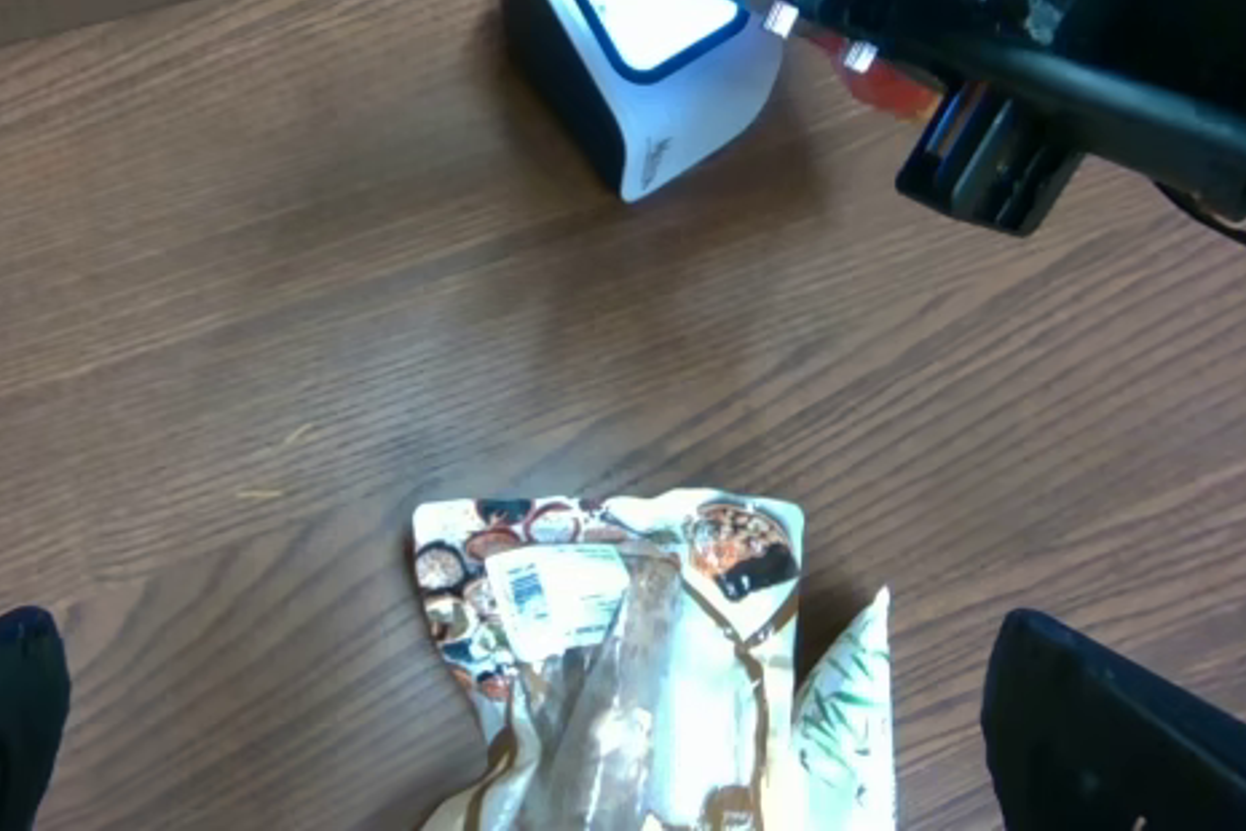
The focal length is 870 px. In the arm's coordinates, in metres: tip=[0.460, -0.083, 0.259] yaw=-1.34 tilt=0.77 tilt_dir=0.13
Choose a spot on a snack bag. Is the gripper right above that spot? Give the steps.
Snack bag: at (606, 604)
Going straight down, the gripper lands at: (445, 639)
Offset right in the picture ≈ 0.057 m
Offset up in the picture ≈ 0.012 m
Picture right, in the arm's axes = (cos(yaw), sin(yaw)) = (cos(-1.34), sin(-1.34)) = (0.229, -0.973)
Picture up, in the arm's axes = (-sin(yaw), cos(yaw)) = (0.973, 0.229)
Move = offset right · picture right + offset up · picture up = 0.057 · (0.229, -0.973) + 0.012 · (0.973, 0.229) = (0.025, -0.053) m
Target = tip + move = (0.460, -0.083) + (0.025, -0.053) = (0.485, -0.136) m
Distance to move = √(0.025² + (-0.053)²) = 0.059 m
Lined up (within 0.02 m)? 0.059 ≥ 0.02, so no
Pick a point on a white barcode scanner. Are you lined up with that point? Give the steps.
White barcode scanner: at (644, 54)
Going straight down, the gripper lands at: (445, 639)
Offset right in the picture ≈ 0.070 m
Offset up in the picture ≈ 0.224 m
Picture right, in the arm's axes = (cos(yaw), sin(yaw)) = (cos(-1.34), sin(-1.34)) = (0.229, -0.973)
Picture up, in the arm's axes = (-sin(yaw), cos(yaw)) = (0.973, 0.229)
Move = offset right · picture right + offset up · picture up = 0.070 · (0.229, -0.973) + 0.224 · (0.973, 0.229) = (0.234, -0.017) m
Target = tip + move = (0.460, -0.083) + (0.234, -0.017) = (0.694, -0.100) m
Distance to move = √(0.234² + (-0.017)²) = 0.235 m
Lined up (within 0.02 m)? 0.235 ≥ 0.02, so no
